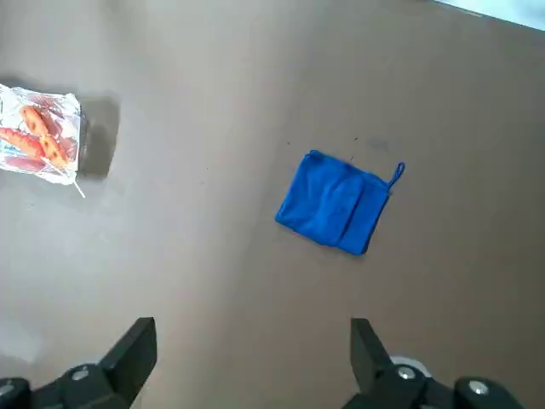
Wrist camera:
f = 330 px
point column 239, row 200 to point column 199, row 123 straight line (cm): 15.9
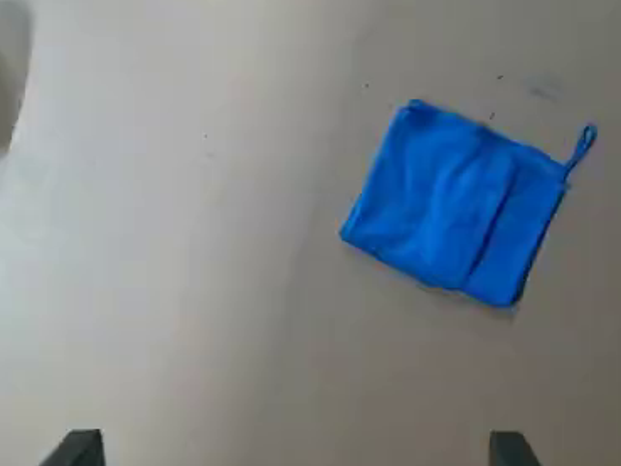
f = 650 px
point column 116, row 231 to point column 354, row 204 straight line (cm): 22.7
